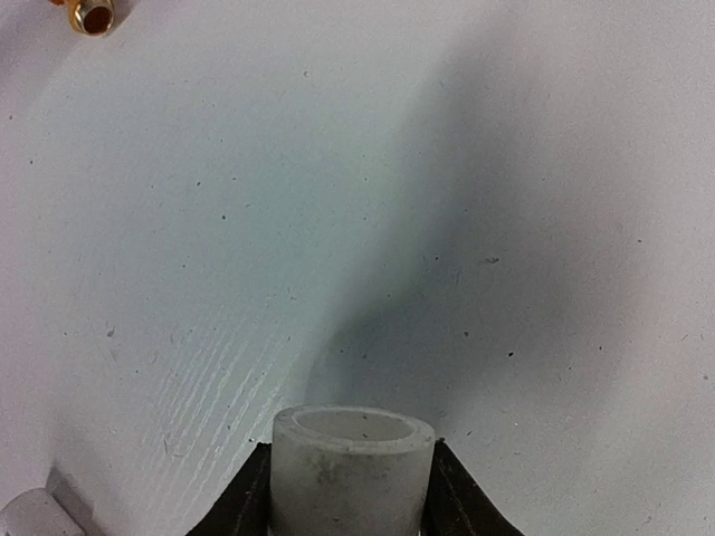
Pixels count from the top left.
(1) The spot at pixel 383,491 or the spot at pixel 162,508: which one is farther away from the camera?
Solution: The spot at pixel 162,508.
(2) Estimate depth: the spot at pixel 211,493.
Solution: ~11.9 centimetres.
(3) Tell me the distance between the spot at pixel 383,491 and the spot at pixel 561,67.
Solution: ~15.3 centimetres.
